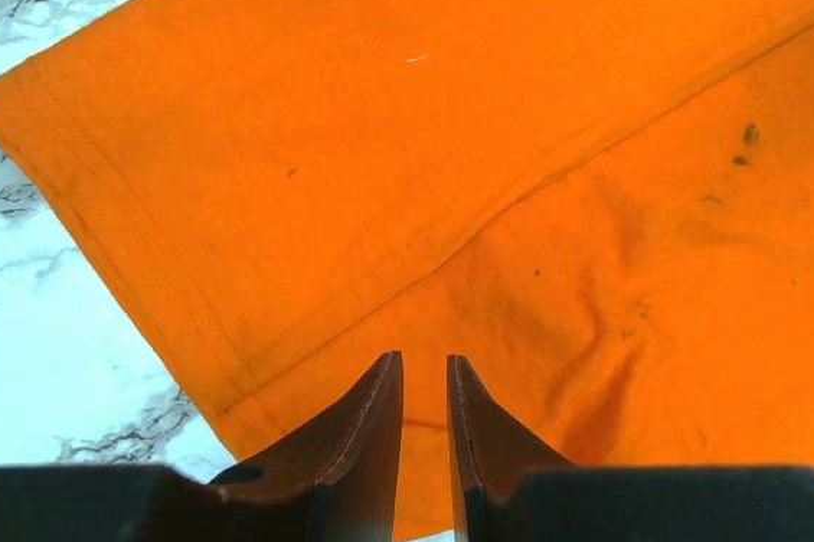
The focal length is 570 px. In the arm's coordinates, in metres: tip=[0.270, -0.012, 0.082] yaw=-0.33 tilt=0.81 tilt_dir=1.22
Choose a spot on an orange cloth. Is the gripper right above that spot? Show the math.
Orange cloth: at (595, 170)
Spot straight below the gripper: (425, 336)
Offset right in the image ~ 0.063 m
Offset up in the image ~ 0.062 m
Image right, in the arm's axes = (cos(yaw), sin(yaw)) = (cos(-0.33), sin(-0.33)) = (0.946, -0.324)
Image up, in the arm's axes = (-sin(yaw), cos(yaw)) = (0.324, 0.946)
Move = offset right * image right + offset up * image up = 0.063 * (0.946, -0.324) + 0.062 * (0.324, 0.946) = (0.080, 0.038) m
Goal = tip + move = (0.270, -0.012) + (0.080, 0.038) = (0.350, 0.026) m
Length of the move = sqrt(0.080**2 + 0.038**2) = 0.089 m
Lined up (within 0.02 m)? 0.089 >= 0.02, so no
